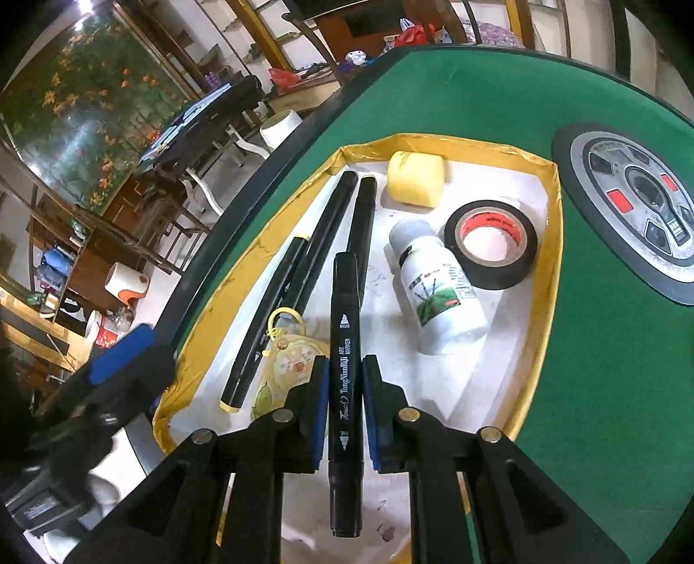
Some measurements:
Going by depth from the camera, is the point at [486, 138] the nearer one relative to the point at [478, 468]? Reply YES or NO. NO
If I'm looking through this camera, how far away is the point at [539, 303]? 10.8cm or so.
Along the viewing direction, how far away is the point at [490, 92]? The point at [490, 92] sits about 24.1cm away.
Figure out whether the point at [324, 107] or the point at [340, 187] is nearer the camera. The point at [340, 187] is closer.
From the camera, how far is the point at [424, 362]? Roughly 14.2cm from the viewpoint.
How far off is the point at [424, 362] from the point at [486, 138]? I get 22.5cm.
